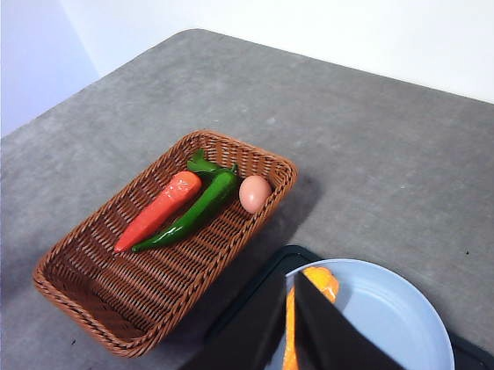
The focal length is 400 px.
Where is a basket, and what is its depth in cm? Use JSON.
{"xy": [106, 305], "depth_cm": 46.0}
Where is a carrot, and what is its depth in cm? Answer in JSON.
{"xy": [159, 211], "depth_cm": 51.7}
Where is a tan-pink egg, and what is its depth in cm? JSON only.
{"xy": [256, 192], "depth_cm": 50.4}
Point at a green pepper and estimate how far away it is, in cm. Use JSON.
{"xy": [194, 211], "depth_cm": 50.8}
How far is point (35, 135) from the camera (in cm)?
75.2
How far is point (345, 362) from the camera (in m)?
0.07
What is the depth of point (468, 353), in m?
0.38
